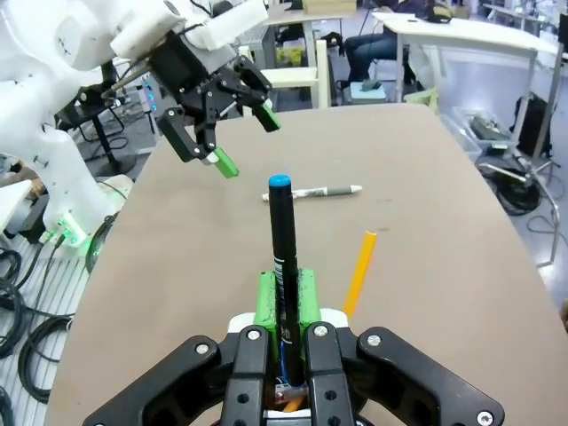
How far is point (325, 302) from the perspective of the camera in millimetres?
326

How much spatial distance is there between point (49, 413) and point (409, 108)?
0.790 metres

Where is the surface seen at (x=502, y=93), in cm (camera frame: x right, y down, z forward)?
(228.1, -132.3, 263.1)

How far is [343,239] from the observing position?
1.262 feet

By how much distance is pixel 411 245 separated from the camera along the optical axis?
36.3 cm

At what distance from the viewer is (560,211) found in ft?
4.651

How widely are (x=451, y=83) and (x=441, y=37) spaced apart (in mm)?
1837

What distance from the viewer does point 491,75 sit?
2998 mm

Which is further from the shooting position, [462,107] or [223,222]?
[462,107]

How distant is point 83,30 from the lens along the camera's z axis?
0.260 metres

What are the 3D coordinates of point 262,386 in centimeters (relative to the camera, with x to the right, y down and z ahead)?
(-0.6, 4.5, 7.8)

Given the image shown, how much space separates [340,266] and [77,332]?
1.090ft

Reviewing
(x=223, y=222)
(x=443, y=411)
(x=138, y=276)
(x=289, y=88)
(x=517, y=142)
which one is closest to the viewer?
(x=443, y=411)

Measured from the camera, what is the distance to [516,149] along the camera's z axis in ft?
5.752

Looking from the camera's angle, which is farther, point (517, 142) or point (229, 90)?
point (517, 142)

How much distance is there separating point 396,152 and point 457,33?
1.338 metres

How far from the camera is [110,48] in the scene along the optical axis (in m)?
0.304

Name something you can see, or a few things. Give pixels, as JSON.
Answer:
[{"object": "dark pen", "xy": [281, 256]}]
